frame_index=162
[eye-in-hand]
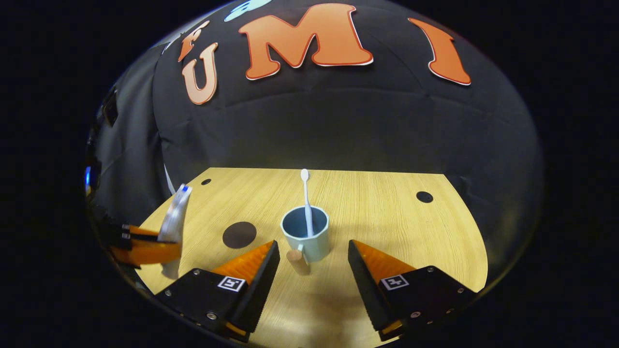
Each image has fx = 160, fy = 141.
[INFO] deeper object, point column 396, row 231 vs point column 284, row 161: point column 284, row 161
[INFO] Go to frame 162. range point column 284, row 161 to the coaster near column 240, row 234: 313 mm
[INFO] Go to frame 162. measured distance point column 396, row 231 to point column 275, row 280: 246 mm
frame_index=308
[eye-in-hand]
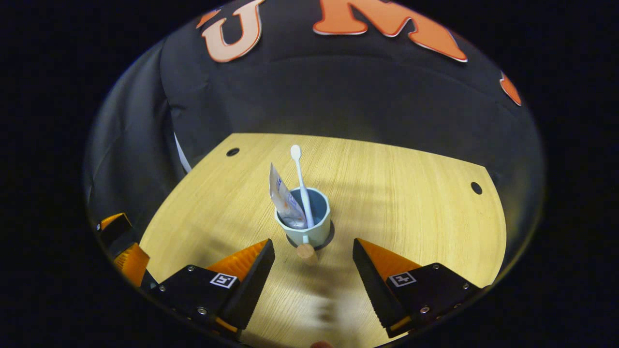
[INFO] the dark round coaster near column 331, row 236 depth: 269 mm
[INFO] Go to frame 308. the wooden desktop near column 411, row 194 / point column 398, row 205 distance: 56 mm
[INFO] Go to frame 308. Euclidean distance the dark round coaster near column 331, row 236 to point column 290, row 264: 96 mm
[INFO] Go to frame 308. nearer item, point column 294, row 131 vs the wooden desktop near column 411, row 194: the wooden desktop near column 411, row 194
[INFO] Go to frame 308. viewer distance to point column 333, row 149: 469 mm
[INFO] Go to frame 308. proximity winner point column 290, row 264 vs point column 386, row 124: point column 290, row 264
